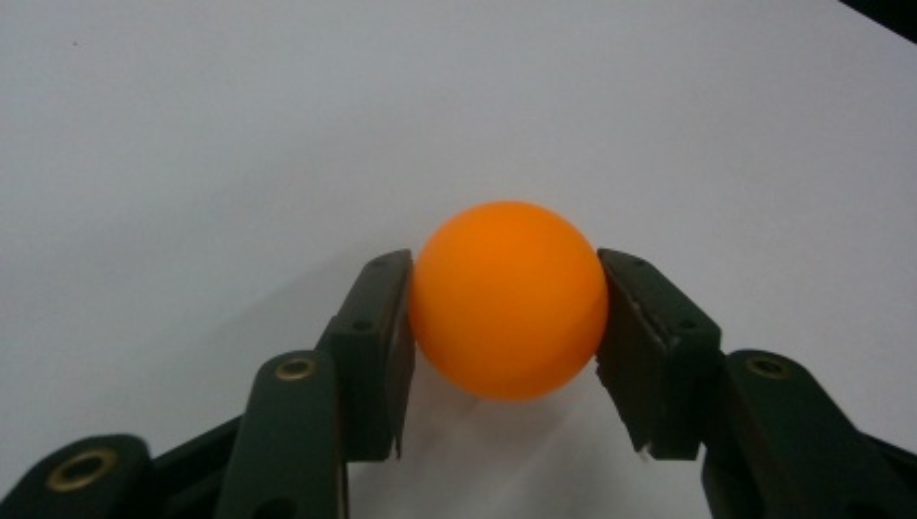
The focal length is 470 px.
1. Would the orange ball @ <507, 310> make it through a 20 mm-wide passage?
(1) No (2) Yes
1
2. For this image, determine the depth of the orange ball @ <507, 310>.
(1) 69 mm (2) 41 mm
1
